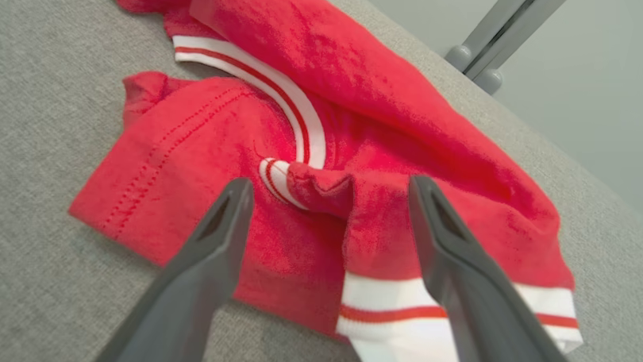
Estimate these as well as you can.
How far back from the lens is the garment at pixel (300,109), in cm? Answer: 17.9 cm
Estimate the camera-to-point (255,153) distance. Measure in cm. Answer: 15.7 cm
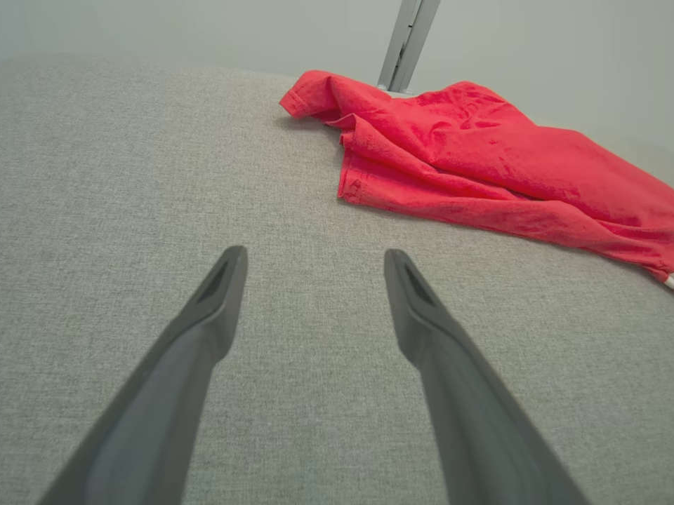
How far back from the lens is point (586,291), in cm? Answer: 27.1 cm
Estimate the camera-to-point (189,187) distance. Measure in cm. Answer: 23.9 cm
